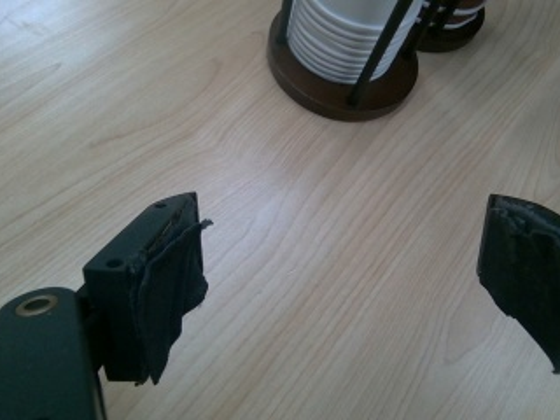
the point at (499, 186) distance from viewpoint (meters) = 0.25
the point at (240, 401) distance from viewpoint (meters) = 0.18
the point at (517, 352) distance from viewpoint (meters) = 0.20
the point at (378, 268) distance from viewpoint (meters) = 0.21
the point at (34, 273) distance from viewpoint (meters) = 0.19
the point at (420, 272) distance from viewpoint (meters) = 0.21
